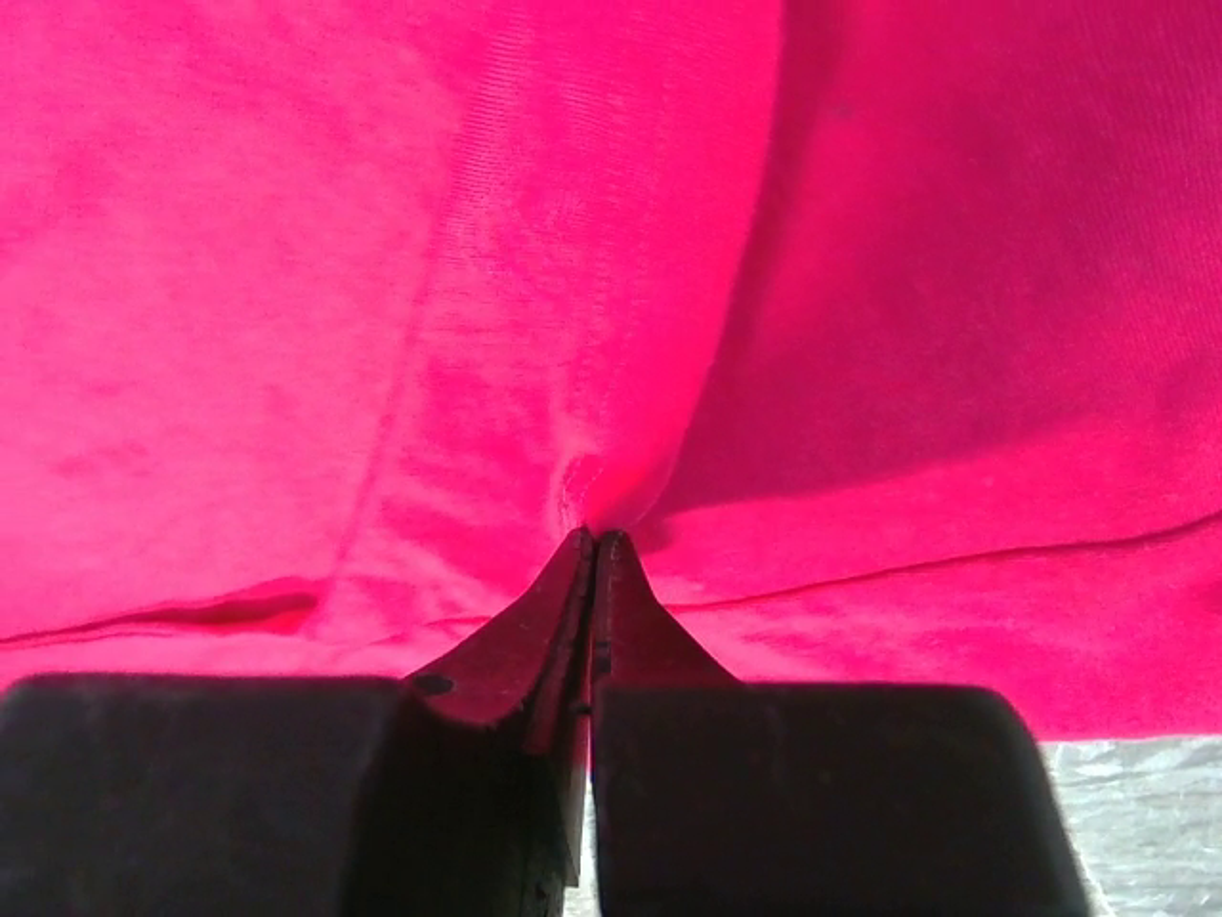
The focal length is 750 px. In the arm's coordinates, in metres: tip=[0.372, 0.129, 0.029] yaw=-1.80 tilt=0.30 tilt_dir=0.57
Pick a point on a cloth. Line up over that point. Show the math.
Cloth: pixel (821, 295)
Where the gripper would land: (615, 503)
Error right in the image ≈ 0.035 m
Error up in the image ≈ 0.051 m
Image right, in the arm's axes = (cos(yaw), sin(yaw)) = (cos(-1.80), sin(-1.80)) = (-0.227, -0.974)
Image up, in the arm's axes = (-sin(yaw), cos(yaw)) = (0.974, -0.227)
Move = error right · image right + error up · image up = 0.035 · (-0.227, -0.974) + 0.051 · (0.974, -0.227) = (0.042, -0.046) m
New position = tip + move = (0.372, 0.129) + (0.042, -0.046) = (0.414, 0.083) m
Length of the move = √(0.042² + (-0.046)²) = 0.062 m
Lined up to begin with (within 0.02 m)? 0.062 ≥ 0.02, so no
